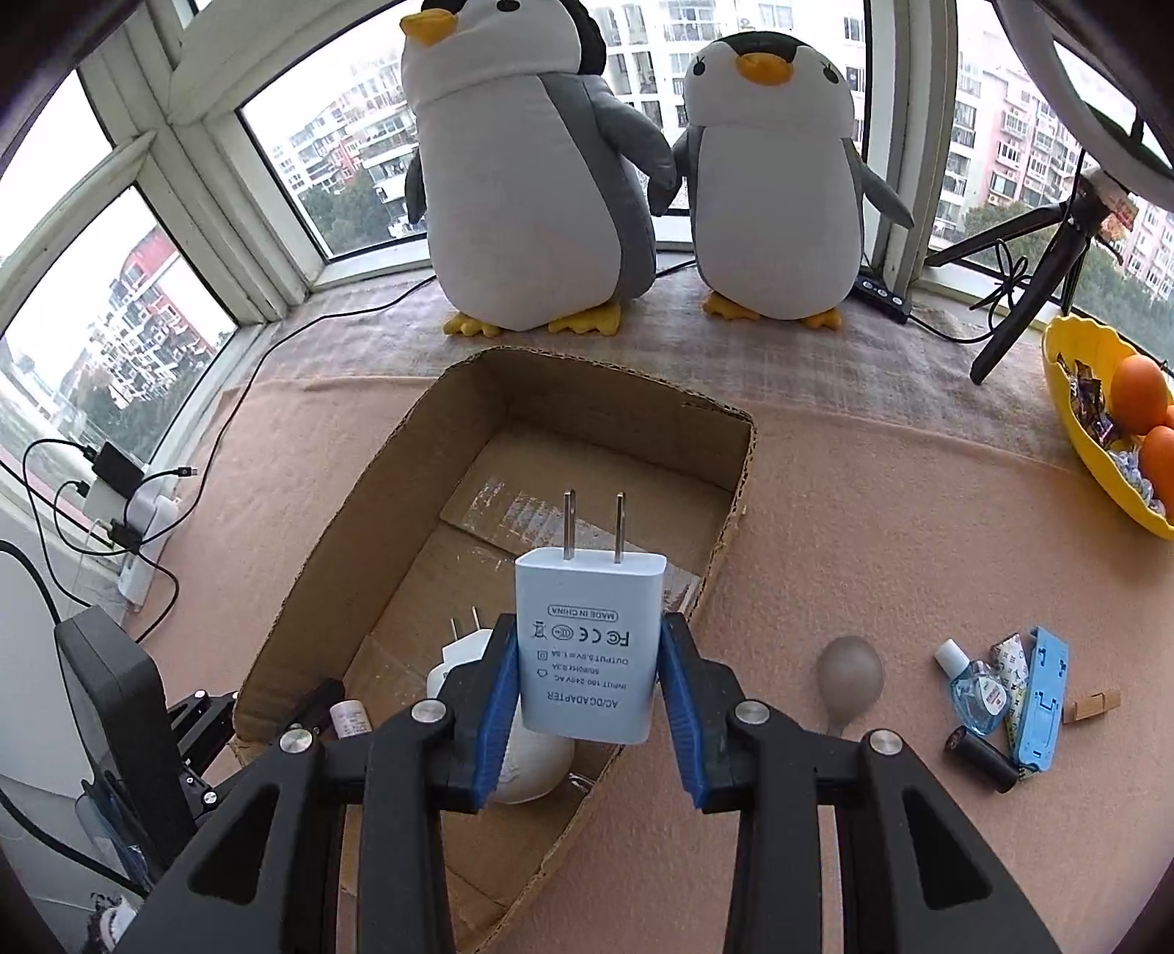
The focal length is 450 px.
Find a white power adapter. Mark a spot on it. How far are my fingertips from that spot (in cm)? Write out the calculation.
Where the fingertips would meet: at (593, 634), depth ≈ 12.9 cm
White power adapter: at (587, 646), depth ≈ 10.2 cm
Forward = object depth − fingertip depth = 10.2 − 12.9 = -2.7 cm
Right of the fingertips ≈ -0.2 cm
Down from the fingertips ≈ -0.5 cm
Distance = √(forward² + right² + down²) = √((-2.7)² + (-0.2)² + (-0.5)²) = 2.8 cm
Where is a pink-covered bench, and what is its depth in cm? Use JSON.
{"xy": [880, 514], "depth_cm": 21.4}
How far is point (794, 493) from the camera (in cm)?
23.2
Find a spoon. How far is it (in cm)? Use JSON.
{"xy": [847, 678], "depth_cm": 17.9}
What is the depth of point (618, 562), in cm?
10.7
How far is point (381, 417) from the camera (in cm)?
32.6
